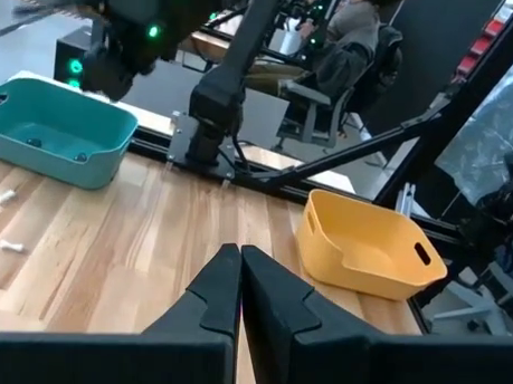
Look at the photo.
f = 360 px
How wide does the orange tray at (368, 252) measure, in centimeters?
20.9
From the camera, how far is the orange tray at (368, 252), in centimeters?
62.8
